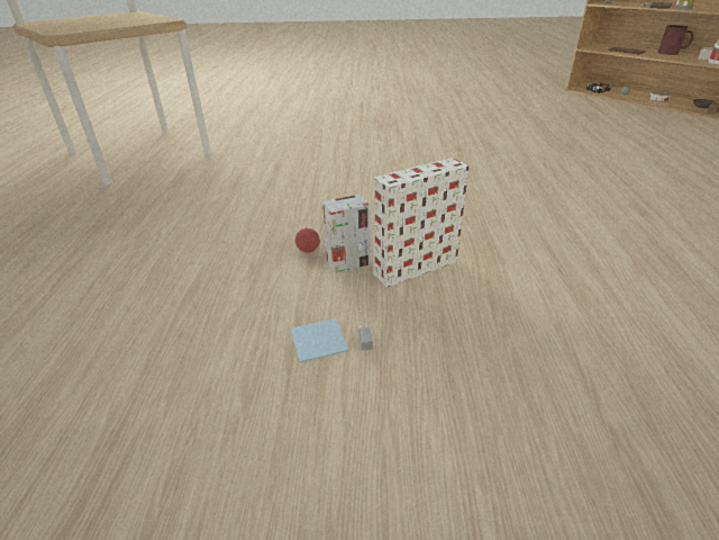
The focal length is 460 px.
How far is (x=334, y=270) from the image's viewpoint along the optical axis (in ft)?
3.666

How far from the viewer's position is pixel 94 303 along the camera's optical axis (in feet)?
3.432

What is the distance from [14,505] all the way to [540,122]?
2.125 metres

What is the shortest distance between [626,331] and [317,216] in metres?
0.842

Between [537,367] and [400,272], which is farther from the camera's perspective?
[400,272]

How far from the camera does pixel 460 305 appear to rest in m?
1.015

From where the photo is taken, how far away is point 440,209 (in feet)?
3.373

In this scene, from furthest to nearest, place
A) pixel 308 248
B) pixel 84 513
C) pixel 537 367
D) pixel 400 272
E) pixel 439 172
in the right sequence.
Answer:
pixel 308 248, pixel 400 272, pixel 439 172, pixel 537 367, pixel 84 513

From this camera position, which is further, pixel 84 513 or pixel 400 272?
pixel 400 272

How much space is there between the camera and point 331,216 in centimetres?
103.2

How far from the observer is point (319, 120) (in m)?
2.090

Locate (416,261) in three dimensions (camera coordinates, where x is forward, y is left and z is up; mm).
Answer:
(1075, -133, 20)

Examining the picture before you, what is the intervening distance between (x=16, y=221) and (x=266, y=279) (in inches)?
33.99

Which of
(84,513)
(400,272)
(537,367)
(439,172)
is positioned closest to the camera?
(84,513)

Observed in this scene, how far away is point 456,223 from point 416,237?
115mm

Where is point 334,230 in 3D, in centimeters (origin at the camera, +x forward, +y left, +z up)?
(105.4, 5.8, 9.2)

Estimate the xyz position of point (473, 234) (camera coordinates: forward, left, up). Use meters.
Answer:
(1.258, -0.314, 0.097)

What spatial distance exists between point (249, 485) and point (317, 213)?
848 millimetres

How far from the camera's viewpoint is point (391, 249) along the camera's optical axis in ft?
3.329

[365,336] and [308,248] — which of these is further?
[308,248]

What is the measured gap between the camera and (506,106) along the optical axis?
87.32 inches

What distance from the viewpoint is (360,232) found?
108.3 centimetres

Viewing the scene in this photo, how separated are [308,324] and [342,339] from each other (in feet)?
0.281
